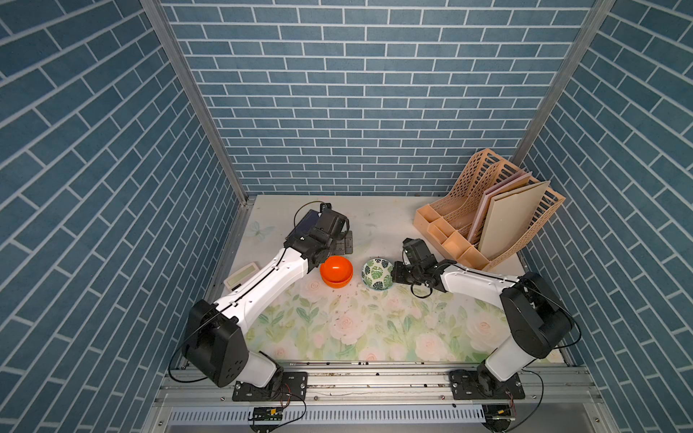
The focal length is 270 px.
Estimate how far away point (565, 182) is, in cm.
86.2
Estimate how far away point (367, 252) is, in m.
1.05
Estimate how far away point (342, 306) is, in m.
0.90
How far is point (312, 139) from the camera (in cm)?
103.9
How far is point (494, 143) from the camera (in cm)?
105.8
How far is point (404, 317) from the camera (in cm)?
88.6
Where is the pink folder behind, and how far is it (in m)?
(475, 232), 0.940 m
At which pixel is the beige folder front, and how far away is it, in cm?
(510, 214), 96.5 cm
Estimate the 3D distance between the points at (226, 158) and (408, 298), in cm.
89.6
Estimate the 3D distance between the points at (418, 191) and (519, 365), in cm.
82.9
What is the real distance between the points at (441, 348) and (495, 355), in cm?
23.0
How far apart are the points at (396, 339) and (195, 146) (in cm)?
94.3
